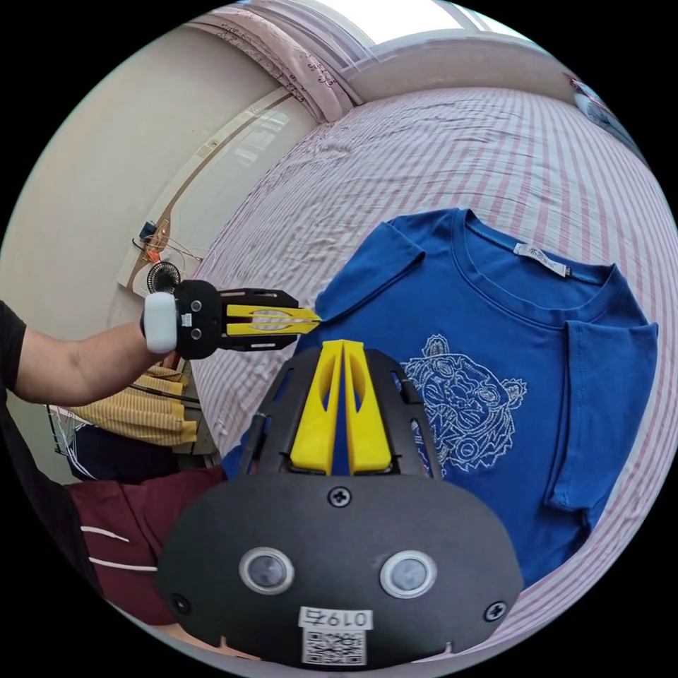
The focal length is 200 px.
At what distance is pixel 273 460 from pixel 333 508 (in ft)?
0.09

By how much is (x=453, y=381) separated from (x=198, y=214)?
1.71 meters

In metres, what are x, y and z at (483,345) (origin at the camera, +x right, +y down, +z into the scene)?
(0.162, 0.002, 0.189)

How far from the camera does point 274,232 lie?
0.65 metres

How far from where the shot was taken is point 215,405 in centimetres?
51.9

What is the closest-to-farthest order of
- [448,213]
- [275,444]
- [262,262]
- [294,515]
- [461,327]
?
[294,515] → [275,444] → [461,327] → [448,213] → [262,262]

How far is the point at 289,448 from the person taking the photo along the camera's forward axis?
64 millimetres

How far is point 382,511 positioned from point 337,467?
0.23m

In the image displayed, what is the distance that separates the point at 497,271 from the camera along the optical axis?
198mm

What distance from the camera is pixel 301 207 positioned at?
1.989 ft

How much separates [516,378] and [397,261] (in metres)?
0.23

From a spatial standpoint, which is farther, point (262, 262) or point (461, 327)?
point (262, 262)

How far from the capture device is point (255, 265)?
25.20 inches

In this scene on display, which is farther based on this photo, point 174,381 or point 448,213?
point 174,381

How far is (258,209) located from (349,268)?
1011 millimetres

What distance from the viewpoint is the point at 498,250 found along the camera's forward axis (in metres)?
0.20

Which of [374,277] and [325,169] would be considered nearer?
[374,277]

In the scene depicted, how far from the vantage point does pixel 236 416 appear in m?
0.43

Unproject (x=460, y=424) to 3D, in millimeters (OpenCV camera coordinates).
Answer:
(128, 85, 176)

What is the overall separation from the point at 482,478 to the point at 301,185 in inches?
41.74

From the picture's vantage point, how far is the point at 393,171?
1.291 ft

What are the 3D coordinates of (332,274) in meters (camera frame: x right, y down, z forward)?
(-0.016, -0.143, 0.396)

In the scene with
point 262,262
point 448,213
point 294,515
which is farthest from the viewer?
point 262,262
